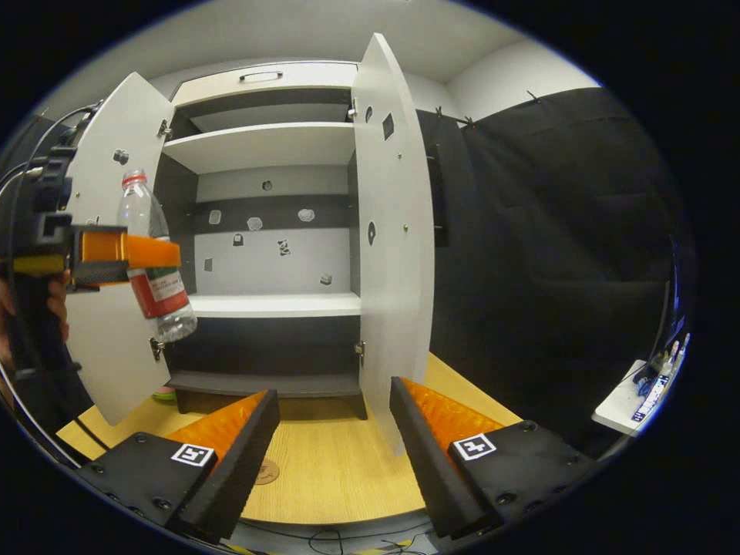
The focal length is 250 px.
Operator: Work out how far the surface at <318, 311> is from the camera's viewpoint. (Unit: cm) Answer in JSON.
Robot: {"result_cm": 49.2}
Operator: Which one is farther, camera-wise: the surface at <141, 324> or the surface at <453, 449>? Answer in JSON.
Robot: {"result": "surface at <141, 324>"}
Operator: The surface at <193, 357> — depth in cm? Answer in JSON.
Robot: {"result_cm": 56.9}
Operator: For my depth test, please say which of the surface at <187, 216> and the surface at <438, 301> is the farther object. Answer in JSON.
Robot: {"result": "surface at <438, 301>"}
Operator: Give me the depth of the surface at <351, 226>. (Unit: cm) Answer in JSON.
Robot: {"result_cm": 70.0}
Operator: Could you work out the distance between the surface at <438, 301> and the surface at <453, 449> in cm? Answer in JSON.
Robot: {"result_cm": 106.9}
